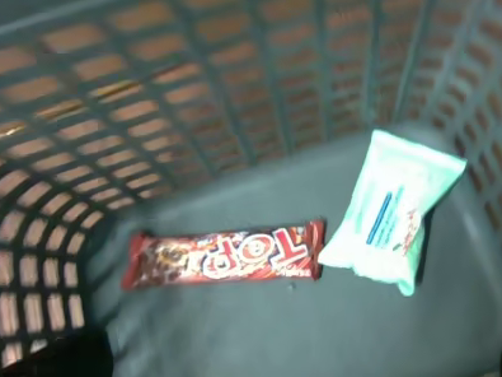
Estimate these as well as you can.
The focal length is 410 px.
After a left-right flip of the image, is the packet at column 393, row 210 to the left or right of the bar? left
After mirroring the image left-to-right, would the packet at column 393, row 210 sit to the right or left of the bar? left
